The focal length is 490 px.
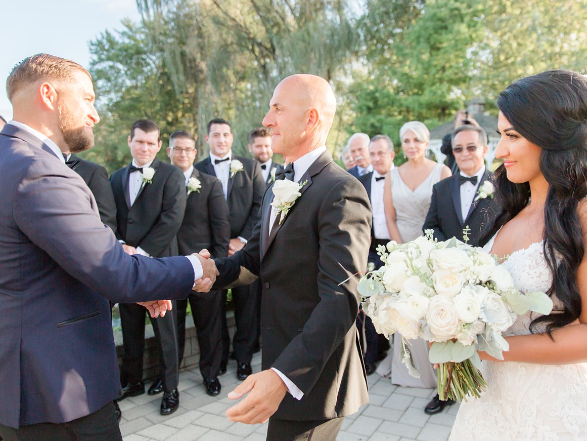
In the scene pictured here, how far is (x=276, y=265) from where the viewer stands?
2373 millimetres

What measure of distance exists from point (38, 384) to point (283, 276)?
1122 mm

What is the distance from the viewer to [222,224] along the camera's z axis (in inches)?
217

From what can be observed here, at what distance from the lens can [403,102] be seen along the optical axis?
2146cm

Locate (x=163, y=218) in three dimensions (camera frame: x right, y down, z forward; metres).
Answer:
(-1.32, -0.02, 4.98)

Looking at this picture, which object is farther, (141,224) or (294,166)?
(141,224)

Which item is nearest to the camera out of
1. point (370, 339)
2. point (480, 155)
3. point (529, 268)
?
point (529, 268)

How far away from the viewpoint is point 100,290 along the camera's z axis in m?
2.11

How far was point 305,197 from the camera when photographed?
7.66 feet

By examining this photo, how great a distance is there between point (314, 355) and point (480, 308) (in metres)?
0.70

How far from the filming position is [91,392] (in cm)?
212

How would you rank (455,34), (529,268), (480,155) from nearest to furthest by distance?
(529,268), (480,155), (455,34)

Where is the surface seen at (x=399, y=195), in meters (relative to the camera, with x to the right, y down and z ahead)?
(1.19, -0.28, 5.47)

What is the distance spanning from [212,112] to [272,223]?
56.4 feet

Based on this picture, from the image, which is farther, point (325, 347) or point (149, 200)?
point (149, 200)

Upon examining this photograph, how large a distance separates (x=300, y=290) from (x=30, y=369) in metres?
1.18

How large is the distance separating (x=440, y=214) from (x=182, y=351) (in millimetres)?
3251

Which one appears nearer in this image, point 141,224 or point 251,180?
point 141,224

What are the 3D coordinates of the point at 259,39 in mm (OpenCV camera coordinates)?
(-1459, -7834, 21228)

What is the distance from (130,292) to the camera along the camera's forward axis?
2209 millimetres

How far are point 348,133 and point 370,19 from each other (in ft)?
17.2

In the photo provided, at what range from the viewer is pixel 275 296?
94.7 inches

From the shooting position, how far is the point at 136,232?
4.96m
